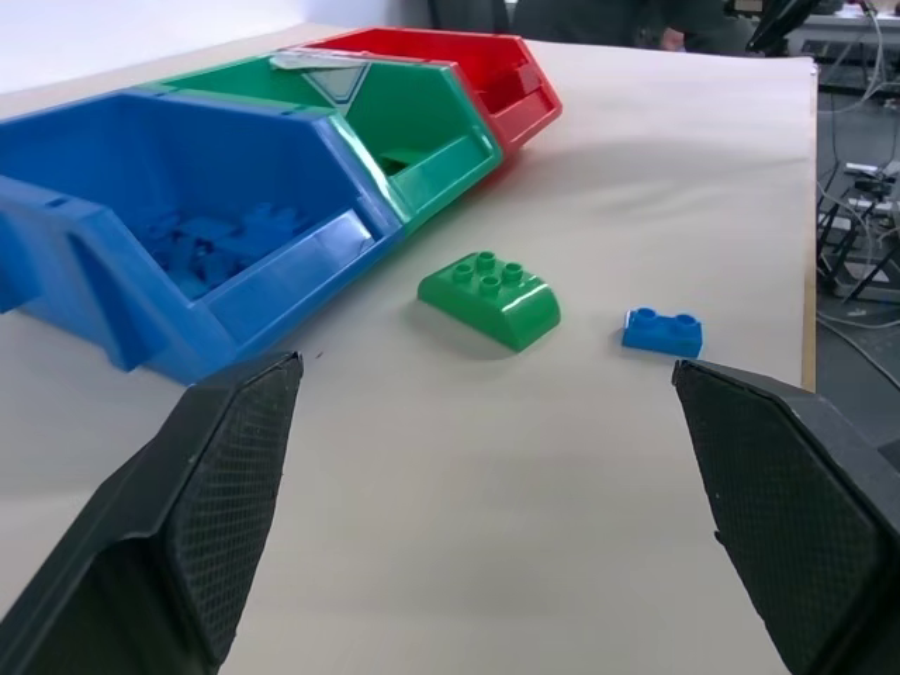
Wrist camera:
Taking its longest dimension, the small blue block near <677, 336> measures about 31 mm.
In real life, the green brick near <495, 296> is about 57 mm long.
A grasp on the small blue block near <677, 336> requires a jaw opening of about 16 mm.
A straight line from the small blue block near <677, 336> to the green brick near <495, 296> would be 78 mm long.
